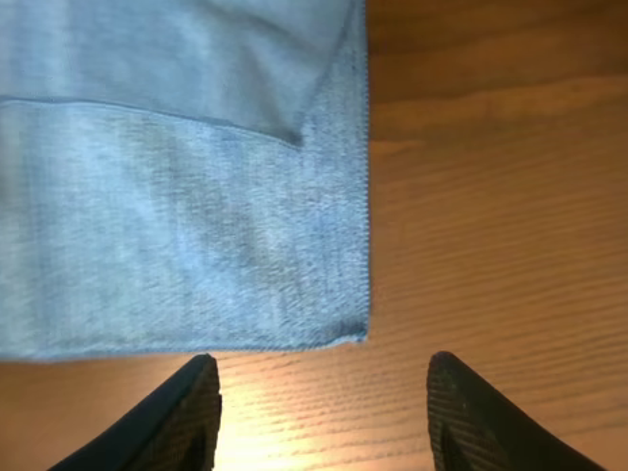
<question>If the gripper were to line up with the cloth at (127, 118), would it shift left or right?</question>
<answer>left</answer>
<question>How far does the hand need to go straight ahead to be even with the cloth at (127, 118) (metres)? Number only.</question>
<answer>0.156</answer>
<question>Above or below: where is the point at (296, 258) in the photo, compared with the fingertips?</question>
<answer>above</answer>
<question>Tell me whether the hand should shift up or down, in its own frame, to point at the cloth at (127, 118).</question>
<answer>up</answer>
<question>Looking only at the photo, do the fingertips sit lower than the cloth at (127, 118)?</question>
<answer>yes</answer>
